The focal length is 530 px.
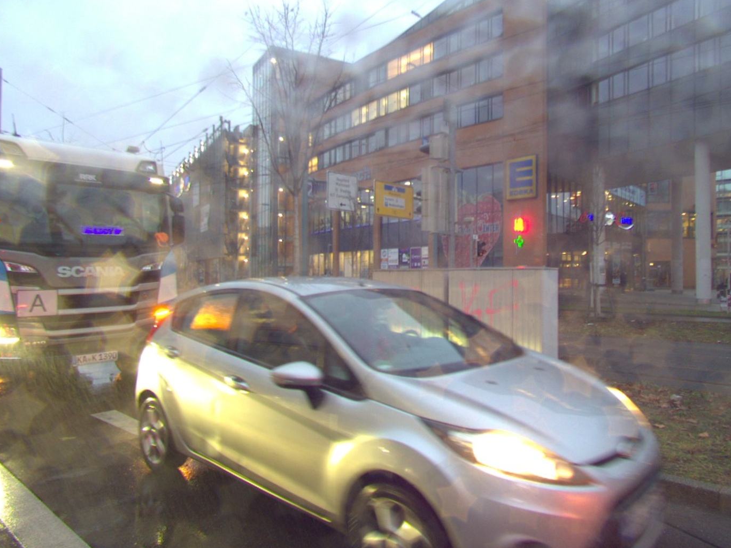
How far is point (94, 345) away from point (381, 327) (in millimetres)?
4133

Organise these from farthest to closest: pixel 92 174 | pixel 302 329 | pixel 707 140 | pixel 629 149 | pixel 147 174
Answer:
pixel 629 149, pixel 707 140, pixel 147 174, pixel 92 174, pixel 302 329

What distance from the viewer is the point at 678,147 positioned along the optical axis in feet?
110

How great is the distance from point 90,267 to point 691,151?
38443 millimetres

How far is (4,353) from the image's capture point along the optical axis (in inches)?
239

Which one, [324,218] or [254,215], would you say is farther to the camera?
[254,215]

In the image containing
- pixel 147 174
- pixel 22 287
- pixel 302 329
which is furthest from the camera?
pixel 147 174

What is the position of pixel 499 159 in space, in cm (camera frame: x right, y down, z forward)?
(1037, -861, 4061)

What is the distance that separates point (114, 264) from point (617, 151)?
36.3m

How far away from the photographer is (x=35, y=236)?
25.5ft

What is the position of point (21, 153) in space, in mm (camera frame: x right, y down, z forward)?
(-3959, -1355, 6316)

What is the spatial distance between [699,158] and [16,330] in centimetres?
3576

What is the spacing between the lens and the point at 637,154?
35602 mm

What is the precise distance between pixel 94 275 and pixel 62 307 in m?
0.49

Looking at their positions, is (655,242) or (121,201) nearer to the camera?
(121,201)

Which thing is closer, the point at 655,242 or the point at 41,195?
the point at 41,195

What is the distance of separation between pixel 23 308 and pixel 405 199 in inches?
1159

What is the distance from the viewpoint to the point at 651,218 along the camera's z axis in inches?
2313

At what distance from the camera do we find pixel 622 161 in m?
37.8

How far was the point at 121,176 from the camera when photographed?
23.7 feet

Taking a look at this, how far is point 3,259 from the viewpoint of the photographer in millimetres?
6044

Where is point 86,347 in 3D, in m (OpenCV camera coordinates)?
(-3.31, 0.85, 6.54)

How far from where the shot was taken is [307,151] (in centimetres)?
877
